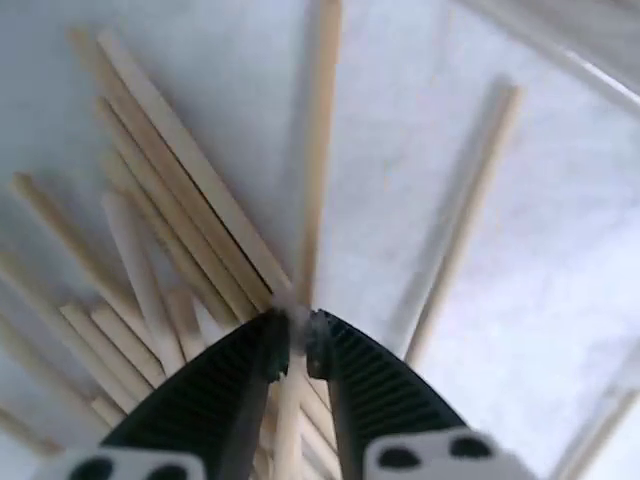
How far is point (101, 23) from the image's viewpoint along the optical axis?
0.307 feet

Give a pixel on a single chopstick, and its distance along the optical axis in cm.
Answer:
[318, 150], 10.7 cm

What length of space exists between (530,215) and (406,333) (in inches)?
1.91

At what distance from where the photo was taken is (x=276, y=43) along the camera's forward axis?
0.314 feet

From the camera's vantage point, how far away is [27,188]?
111 mm

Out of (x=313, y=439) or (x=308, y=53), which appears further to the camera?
(x=313, y=439)

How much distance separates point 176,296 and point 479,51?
9.8 centimetres

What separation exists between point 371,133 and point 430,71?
0.060ft

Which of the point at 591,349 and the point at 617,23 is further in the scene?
the point at 591,349

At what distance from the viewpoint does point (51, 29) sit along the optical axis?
0.09 metres

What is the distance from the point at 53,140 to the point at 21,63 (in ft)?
0.06

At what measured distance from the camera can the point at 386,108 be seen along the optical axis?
10.2cm

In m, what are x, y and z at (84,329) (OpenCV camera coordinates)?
(-0.071, 0.026, 0.132)

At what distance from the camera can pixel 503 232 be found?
4.65 inches

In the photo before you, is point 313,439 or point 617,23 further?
point 313,439

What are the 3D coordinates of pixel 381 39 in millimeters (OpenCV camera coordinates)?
(11, -42, 95)

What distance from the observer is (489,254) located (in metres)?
0.12

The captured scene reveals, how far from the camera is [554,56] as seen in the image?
9.7 centimetres
